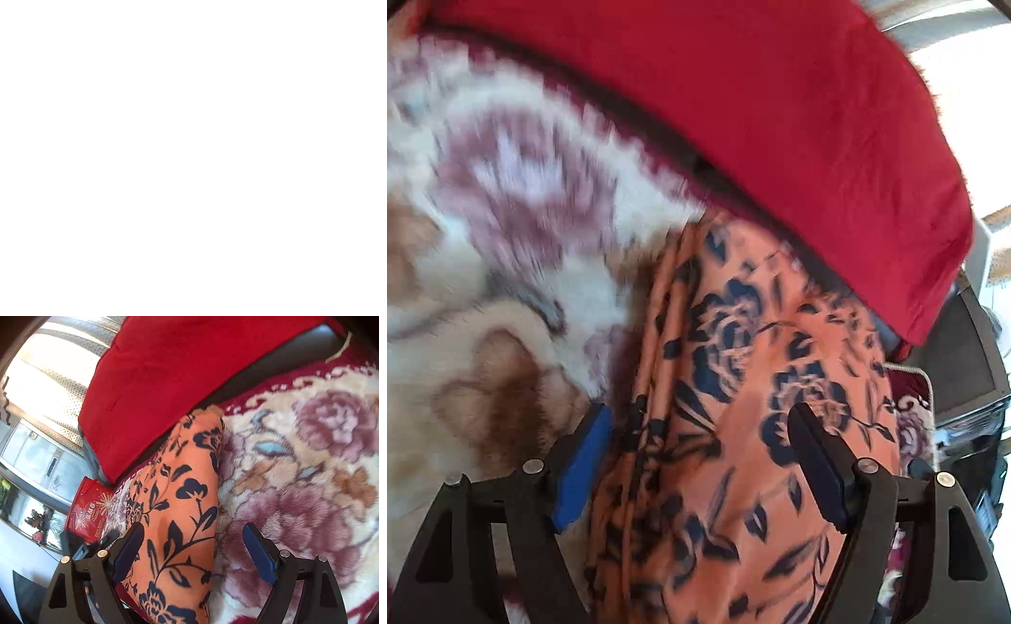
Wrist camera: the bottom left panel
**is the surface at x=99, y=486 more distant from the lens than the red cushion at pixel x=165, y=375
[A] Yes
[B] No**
[A] Yes

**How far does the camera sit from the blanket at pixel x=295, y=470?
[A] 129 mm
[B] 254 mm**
[A] 129 mm

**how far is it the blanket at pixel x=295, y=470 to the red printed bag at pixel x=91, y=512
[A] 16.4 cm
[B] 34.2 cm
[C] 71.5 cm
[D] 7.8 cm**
[C] 71.5 cm

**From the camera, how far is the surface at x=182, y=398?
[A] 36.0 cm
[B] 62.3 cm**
[A] 36.0 cm

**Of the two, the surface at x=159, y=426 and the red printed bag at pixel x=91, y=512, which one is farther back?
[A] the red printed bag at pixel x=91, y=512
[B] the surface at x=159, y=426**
[A] the red printed bag at pixel x=91, y=512

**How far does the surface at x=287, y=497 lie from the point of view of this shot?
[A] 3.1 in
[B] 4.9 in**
[B] 4.9 in

